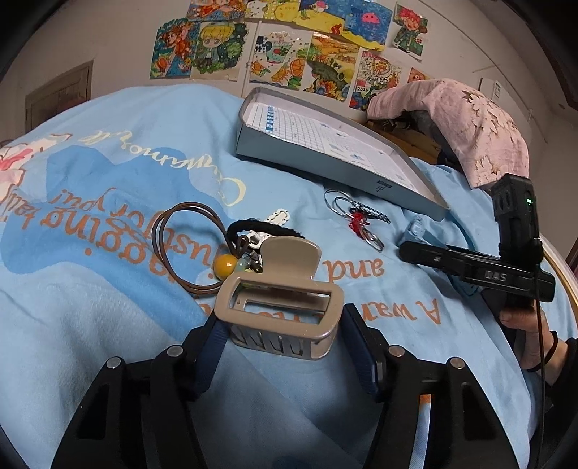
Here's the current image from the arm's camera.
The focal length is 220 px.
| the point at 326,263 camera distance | 15.5 cm |
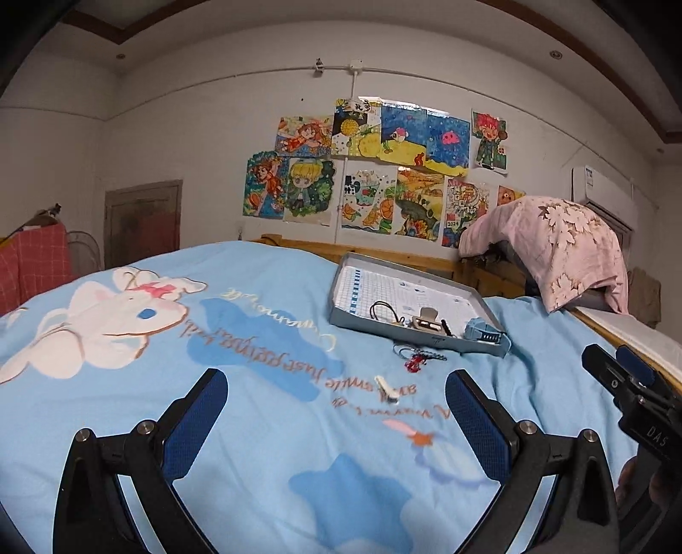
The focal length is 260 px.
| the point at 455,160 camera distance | 116.3 cm |
